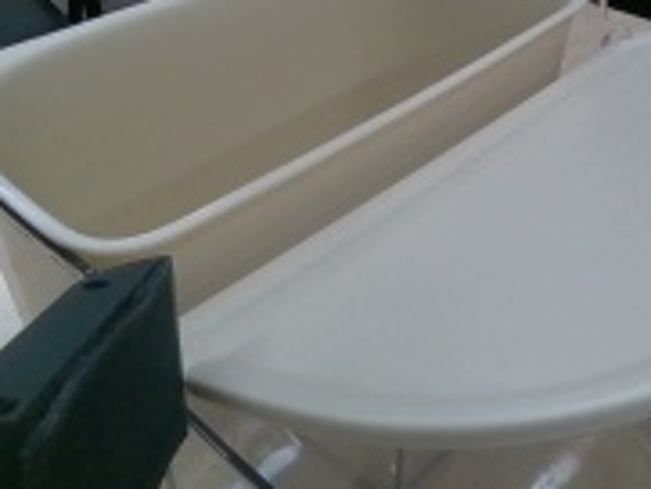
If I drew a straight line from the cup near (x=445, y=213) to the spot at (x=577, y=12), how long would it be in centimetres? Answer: I can't see the cup here.
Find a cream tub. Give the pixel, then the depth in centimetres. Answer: (x=257, y=91), 22.2cm
